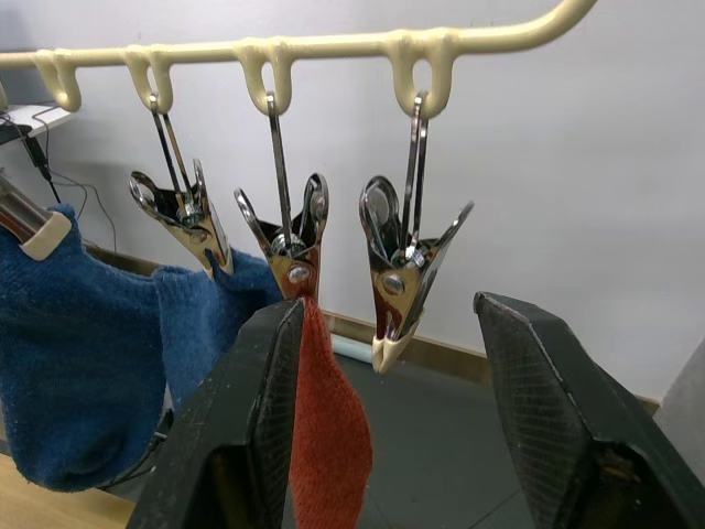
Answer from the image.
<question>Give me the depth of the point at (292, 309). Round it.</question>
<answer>Looks like 4 inches.</answer>
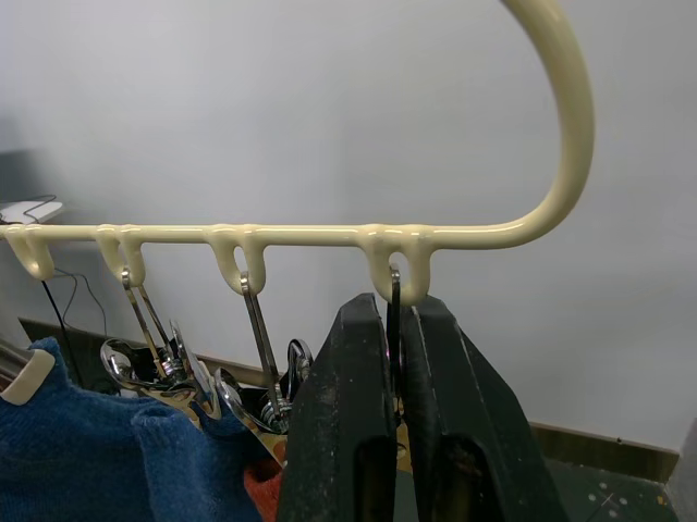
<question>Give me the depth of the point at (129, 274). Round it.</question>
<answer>Looks like 5 inches.</answer>
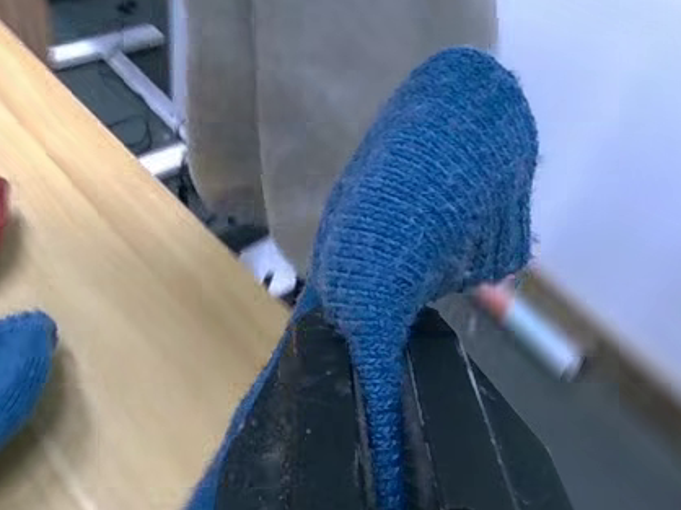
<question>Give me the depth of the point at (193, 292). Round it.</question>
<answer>Looks like 10 inches.</answer>
